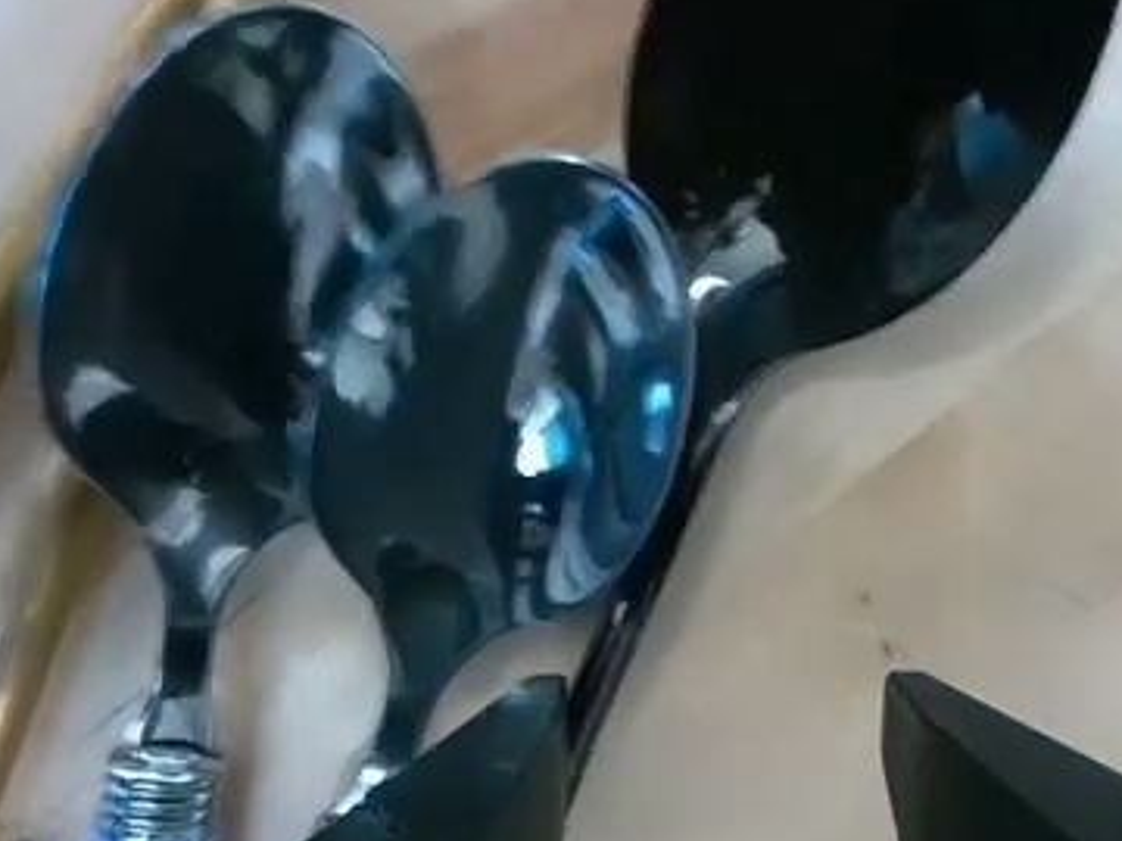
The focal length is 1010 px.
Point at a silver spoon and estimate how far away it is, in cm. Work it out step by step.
Position in the image: (500, 418)
Edges: (313, 470), (656, 510)
Apparent span = sqrt((656 - 313)^2 + (510 - 470)^2) = 345 px
Real span: about 3.2 cm
Depth = focal length * real span / apparent span = 1010 * 3.2 / 345 = 9.4 cm
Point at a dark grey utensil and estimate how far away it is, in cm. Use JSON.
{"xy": [846, 119], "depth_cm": 9.1}
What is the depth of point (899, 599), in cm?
11.1
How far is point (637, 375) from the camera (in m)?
0.089
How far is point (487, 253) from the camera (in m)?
0.085
